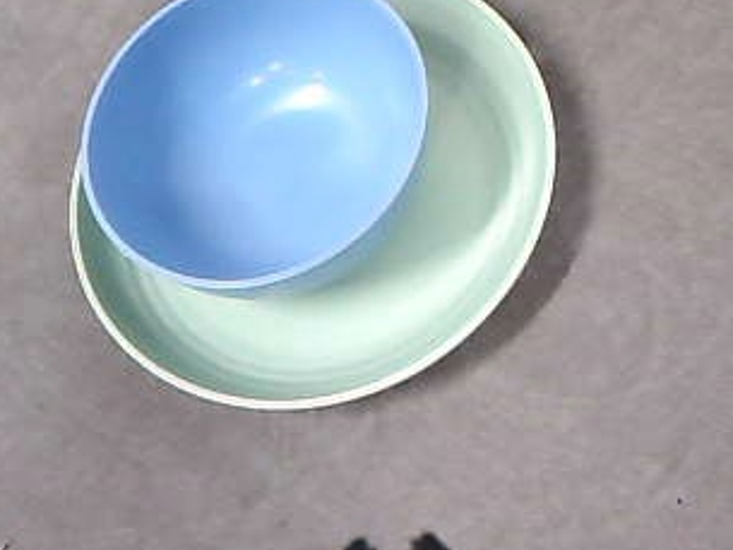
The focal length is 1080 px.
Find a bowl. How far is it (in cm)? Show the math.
Position in the image: (258, 123)
Edges: (115, 56), (397, 197)
Size in the image = sqrt((397 - 115)^2 + (197 - 56)^2) = 315 px
True size ≈ 12.5 cm
Distance = focal length * true size / size in the image = 1080 * 12.5 / 315 = 42.9 cm
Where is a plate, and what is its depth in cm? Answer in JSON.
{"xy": [453, 222], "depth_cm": 43.1}
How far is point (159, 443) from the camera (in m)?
0.433
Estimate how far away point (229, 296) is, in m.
0.410
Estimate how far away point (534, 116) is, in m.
0.426
